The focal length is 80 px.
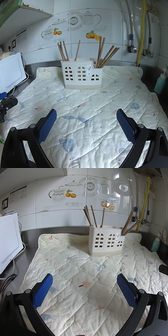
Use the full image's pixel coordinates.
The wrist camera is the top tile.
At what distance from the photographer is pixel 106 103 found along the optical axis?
0.30 m

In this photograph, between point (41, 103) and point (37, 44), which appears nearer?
point (41, 103)

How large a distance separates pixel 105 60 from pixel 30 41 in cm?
61.7

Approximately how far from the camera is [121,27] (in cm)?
36.1

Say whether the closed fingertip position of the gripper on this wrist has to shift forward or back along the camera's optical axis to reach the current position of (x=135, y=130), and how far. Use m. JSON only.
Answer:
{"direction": "back", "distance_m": 0.073}

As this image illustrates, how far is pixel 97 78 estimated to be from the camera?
370 millimetres

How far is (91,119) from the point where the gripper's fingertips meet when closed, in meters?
0.13

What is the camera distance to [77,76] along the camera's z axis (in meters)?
0.37

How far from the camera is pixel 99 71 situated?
13.89 inches

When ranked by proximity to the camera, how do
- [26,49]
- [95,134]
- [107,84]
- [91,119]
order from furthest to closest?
[26,49] → [107,84] → [91,119] → [95,134]

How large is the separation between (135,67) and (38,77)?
71.2 cm

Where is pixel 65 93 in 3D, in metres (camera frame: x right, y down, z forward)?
(-0.088, 0.043, 0.370)

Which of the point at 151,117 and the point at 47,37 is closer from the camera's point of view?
the point at 151,117

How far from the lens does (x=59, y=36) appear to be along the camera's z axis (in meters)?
0.45

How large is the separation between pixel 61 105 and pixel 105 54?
0.40 metres

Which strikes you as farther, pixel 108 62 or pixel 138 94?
pixel 108 62

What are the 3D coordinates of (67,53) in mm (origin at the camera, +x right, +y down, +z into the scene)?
(-110, -210, 507)

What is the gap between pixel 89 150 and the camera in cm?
14.7

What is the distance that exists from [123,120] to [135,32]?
54.6 centimetres

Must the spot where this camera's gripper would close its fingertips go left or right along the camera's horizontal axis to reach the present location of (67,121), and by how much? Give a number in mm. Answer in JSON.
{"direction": "left", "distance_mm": 56}

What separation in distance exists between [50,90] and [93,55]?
13.27 inches

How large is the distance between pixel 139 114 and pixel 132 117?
0.114 feet

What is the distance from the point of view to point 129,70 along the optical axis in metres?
0.45

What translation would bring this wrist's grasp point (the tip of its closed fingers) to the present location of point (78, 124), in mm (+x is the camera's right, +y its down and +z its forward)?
(-20, 81, 95)

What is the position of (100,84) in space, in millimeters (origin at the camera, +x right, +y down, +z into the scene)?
(80, 2, 388)

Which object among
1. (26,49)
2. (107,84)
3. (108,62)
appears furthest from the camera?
(26,49)

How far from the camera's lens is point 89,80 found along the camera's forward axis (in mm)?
376
